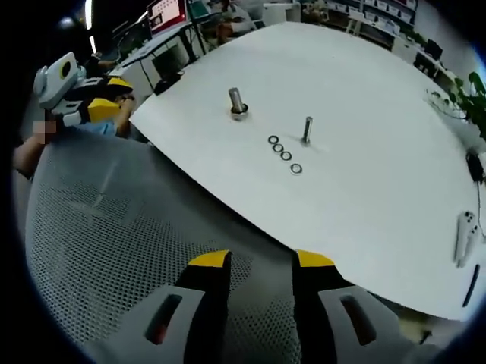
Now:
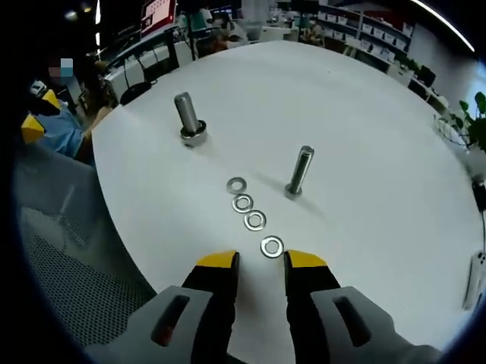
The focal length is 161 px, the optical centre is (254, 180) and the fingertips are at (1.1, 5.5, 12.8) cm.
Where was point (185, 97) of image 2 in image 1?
[236, 91]
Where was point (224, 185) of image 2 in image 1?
[265, 140]
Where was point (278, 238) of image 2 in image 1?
[299, 165]
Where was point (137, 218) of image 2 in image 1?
[210, 167]
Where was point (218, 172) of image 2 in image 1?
[260, 133]
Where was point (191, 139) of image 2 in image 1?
[239, 116]
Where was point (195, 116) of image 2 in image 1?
[241, 101]
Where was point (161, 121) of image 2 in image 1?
[206, 104]
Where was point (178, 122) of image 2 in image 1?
[227, 105]
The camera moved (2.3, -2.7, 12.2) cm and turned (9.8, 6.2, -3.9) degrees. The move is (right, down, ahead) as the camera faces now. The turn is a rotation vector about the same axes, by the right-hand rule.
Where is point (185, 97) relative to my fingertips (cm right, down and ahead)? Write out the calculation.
In image 1: (236, 91)
Lens distortion: too large to triangulate
Depth by eye ≈ 14.5 cm
Right of the camera ≈ -7.5 cm
Down from the camera ≈ -9.0 cm
Offset = (right, down, depth) - fingertips = (-7.5, -9.0, 14.5) - (1.1, 5.5, 12.8) = (-8.6, -14.5, 1.7) cm
Is that point where the fingertips would close? no
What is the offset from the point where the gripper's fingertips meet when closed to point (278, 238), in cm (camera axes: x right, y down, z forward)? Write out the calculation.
In image 1: (299, 165)
Lens distortion: too large to triangulate
Depth by eye ≈ 13.0 cm
Right of the camera ≈ 2.0 cm
Down from the camera ≈ 4.9 cm
Offset = (right, down, depth) - fingertips = (2.0, 4.9, 13.0) - (1.1, 5.5, 12.8) = (0.9, -0.6, 0.2) cm
Is that point where the fingertips would close? yes
